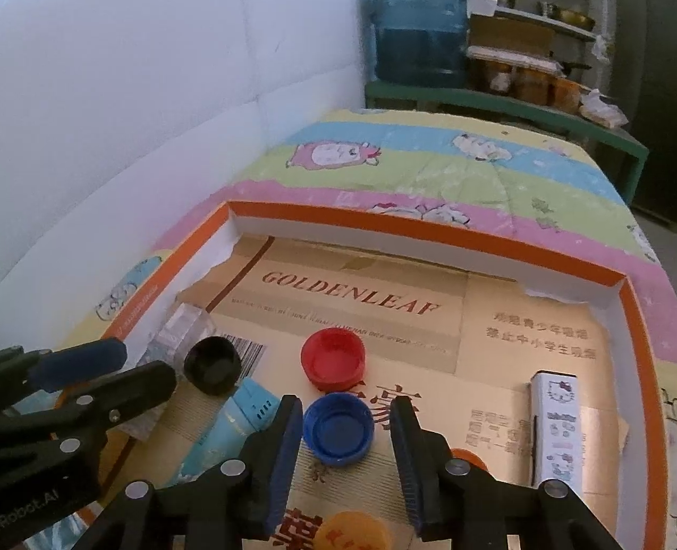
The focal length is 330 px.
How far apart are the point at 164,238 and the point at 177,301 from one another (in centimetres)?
11.7

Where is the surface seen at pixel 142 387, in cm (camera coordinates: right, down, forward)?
(-8.0, 4.2, 11.0)

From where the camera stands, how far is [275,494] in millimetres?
68

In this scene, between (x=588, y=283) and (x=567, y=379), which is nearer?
(x=567, y=379)

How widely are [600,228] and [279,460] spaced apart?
34.7 centimetres

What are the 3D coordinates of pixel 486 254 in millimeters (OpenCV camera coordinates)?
(94, -15, 195)

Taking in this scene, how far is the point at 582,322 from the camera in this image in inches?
6.51

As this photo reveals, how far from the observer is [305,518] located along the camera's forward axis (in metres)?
0.106

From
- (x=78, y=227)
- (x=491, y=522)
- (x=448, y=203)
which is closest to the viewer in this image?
(x=491, y=522)

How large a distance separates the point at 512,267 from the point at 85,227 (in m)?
0.327

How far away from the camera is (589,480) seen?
9.6cm

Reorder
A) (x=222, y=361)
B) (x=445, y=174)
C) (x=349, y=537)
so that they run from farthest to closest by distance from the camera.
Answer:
1. (x=445, y=174)
2. (x=222, y=361)
3. (x=349, y=537)

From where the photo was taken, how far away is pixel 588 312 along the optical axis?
16.9 centimetres

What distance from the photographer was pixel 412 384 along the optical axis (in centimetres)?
14.7

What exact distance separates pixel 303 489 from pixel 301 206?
17.8cm

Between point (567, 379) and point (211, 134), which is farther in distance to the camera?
point (211, 134)

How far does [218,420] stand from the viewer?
0.128 metres

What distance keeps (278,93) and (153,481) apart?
501 millimetres

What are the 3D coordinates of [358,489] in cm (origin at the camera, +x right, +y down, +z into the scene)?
(0.8, 8.8, 11.4)

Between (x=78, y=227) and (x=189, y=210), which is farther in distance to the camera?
(x=189, y=210)

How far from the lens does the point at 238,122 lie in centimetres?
38.0

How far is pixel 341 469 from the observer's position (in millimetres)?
121

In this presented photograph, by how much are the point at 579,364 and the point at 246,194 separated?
321mm
